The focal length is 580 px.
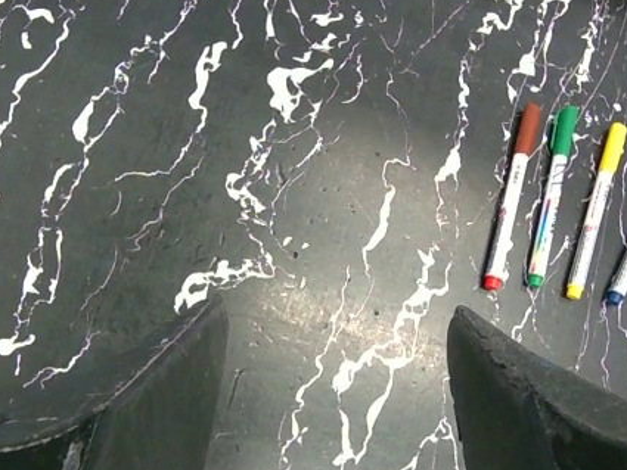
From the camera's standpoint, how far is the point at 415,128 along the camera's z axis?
404 mm

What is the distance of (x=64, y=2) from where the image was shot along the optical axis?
1.249 feet

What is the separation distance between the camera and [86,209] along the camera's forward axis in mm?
353

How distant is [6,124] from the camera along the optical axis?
0.357 m

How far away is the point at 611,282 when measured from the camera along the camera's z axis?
15.90 inches

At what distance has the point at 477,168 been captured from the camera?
40.5cm

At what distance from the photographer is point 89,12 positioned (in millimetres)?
382

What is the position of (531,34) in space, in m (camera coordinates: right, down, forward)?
(0.169, -0.155, 0.440)

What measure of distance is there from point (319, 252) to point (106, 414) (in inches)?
11.58

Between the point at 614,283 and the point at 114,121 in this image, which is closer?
the point at 114,121

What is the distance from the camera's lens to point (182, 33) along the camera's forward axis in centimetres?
39.0

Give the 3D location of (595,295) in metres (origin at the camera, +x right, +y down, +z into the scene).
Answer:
(0.200, 0.043, 0.399)

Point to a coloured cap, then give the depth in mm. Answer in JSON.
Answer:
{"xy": [611, 146], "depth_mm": 419}

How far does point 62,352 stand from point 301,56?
242 mm

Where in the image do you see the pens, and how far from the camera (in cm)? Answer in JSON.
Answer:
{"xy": [592, 211], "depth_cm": 40.5}

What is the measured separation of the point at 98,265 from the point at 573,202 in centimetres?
32.6

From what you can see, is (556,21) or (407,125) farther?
(556,21)

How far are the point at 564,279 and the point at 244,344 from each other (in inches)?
8.87

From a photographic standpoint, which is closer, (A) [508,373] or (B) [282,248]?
(A) [508,373]

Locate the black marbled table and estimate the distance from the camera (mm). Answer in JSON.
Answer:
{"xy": [101, 106], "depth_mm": 370}
